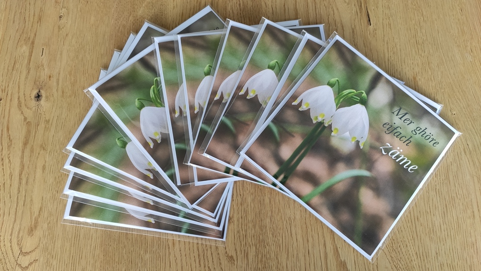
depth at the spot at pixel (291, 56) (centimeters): 38.0
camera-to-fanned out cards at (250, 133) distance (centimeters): 36.9
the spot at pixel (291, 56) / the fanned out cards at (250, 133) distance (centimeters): 8.3
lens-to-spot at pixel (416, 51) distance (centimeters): 40.3
